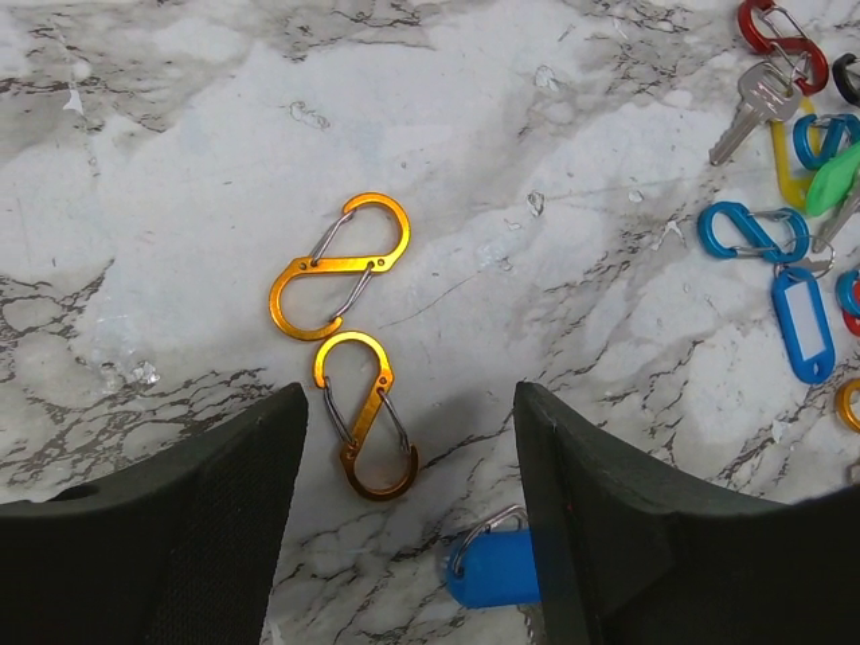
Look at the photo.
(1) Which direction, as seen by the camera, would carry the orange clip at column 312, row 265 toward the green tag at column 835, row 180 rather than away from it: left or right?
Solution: right
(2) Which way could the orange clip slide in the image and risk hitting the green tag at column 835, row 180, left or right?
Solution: right
